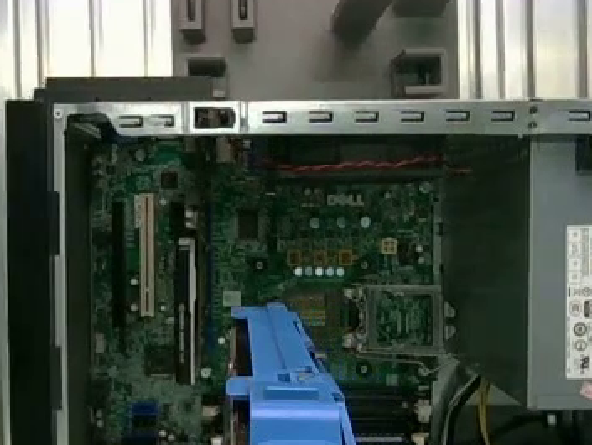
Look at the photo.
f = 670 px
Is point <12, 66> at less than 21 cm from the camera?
No.
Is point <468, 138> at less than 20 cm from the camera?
No.
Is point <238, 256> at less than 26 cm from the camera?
No.
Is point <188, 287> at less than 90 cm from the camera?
Yes.
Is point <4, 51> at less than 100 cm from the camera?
Yes.
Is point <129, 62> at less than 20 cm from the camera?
No.
